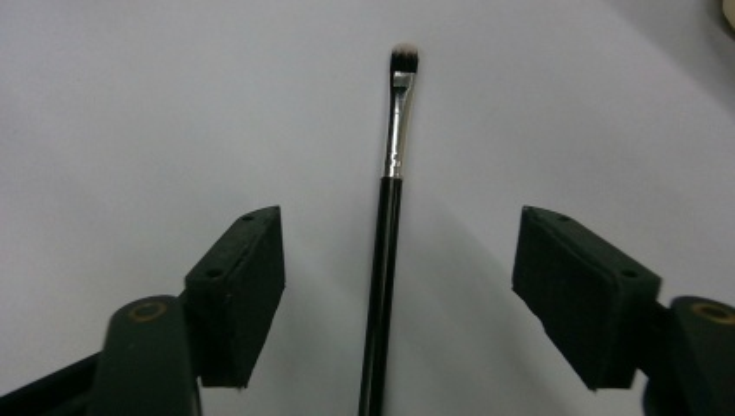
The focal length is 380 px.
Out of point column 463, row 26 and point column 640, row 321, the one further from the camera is point column 463, row 26.
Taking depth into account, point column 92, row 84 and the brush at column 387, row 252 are 0.123m apart.
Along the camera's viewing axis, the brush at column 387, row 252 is 0.125m out.
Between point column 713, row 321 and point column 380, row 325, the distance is 0.082m.
